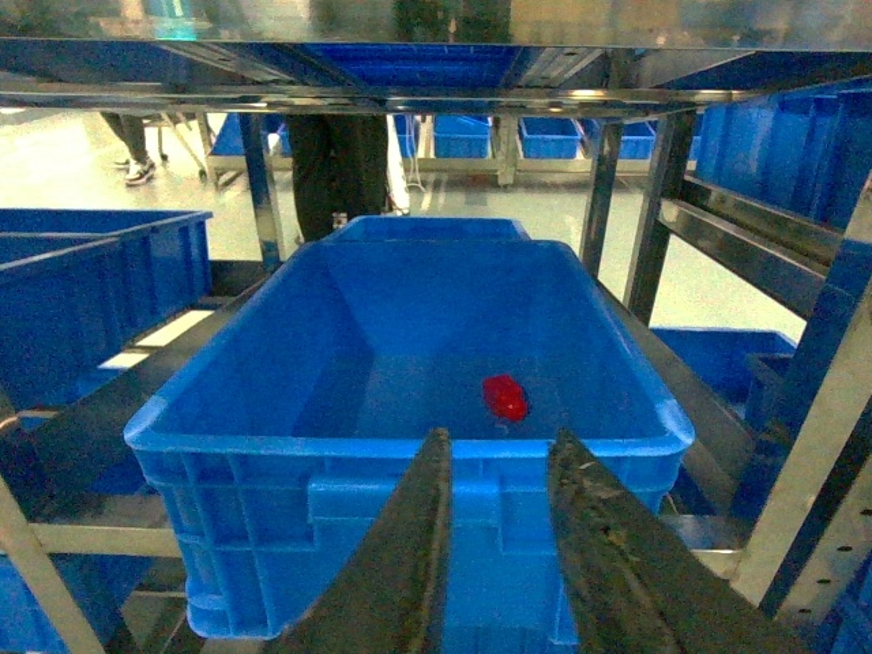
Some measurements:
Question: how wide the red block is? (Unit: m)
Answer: 0.046 m

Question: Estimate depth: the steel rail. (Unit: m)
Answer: 0.758 m

